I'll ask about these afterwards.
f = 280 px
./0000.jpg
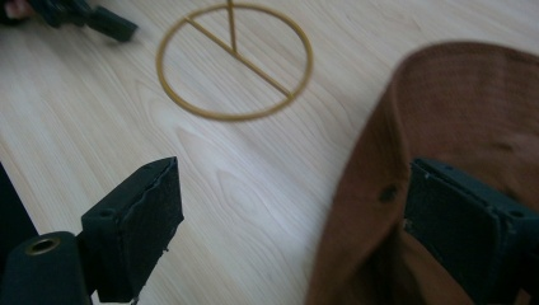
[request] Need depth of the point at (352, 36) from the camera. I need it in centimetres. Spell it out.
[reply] thirty-two centimetres
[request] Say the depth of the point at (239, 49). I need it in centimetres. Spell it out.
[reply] thirty-one centimetres
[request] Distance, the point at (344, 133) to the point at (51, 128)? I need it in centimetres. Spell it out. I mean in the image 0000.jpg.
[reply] twenty-seven centimetres
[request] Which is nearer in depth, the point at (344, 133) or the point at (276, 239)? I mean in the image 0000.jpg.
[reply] the point at (276, 239)
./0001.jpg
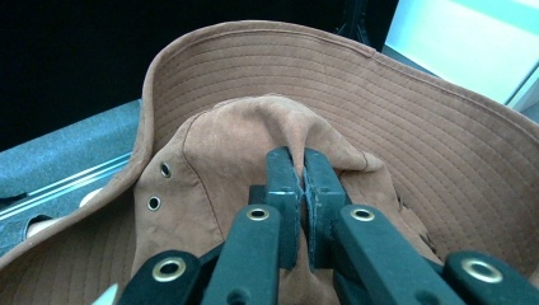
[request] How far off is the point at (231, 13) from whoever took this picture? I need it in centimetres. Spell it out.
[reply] one hundred sixteen centimetres
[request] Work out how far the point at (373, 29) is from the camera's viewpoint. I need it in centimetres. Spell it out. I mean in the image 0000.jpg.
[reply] thirty-three centimetres
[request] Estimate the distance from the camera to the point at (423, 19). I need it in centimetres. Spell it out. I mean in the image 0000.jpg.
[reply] thirty-four centimetres
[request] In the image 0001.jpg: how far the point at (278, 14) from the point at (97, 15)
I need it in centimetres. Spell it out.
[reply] seventy-three centimetres
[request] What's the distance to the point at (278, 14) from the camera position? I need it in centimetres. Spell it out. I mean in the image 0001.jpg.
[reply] one hundred twenty-five centimetres
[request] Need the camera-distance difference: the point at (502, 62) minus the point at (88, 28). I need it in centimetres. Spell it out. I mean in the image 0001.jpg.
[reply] fifteen centimetres
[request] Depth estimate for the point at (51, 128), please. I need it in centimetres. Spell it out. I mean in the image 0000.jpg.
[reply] twenty-five centimetres
